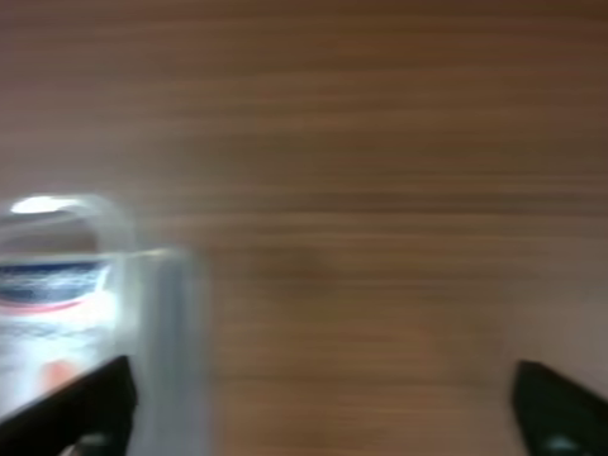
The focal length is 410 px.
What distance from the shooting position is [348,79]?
0.872ft

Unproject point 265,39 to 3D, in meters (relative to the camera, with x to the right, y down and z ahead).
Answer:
(-0.025, -0.126, 0.277)

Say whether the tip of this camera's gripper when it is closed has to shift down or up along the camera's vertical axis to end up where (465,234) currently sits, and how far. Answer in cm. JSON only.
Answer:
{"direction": "up", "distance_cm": 3.0}

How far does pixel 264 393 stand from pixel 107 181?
0.554 ft

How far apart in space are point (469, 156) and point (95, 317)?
22.8cm

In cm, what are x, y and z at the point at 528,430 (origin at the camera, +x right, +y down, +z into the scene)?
(4.8, 4.3, 8.4)

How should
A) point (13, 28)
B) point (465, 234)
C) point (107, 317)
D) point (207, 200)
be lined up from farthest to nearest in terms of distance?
point (13, 28) → point (207, 200) → point (465, 234) → point (107, 317)

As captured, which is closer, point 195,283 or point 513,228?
point 513,228

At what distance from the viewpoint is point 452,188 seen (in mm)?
247

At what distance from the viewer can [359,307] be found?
246 millimetres

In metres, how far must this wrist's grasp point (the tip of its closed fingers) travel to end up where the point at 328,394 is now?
0.16

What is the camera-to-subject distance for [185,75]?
11.09 inches

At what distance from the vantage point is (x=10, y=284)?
0.23 metres

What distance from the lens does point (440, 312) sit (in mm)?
239

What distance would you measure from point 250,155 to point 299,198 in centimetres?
4.3

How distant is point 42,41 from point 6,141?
0.245 ft

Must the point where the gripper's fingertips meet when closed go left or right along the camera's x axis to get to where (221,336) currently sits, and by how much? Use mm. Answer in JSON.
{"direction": "left", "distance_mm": 57}

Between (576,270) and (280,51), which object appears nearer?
(576,270)

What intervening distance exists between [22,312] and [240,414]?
12.9 centimetres

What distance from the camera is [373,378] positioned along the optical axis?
0.24 m

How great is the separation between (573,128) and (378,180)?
126mm

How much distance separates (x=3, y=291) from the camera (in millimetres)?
225

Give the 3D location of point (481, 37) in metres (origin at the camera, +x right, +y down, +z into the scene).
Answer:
(0.116, -0.124, 0.258)

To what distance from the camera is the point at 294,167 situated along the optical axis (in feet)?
0.86

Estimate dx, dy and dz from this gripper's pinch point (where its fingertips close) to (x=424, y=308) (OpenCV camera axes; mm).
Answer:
(65, 13, 146)

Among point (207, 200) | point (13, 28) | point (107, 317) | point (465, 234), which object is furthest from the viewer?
point (13, 28)
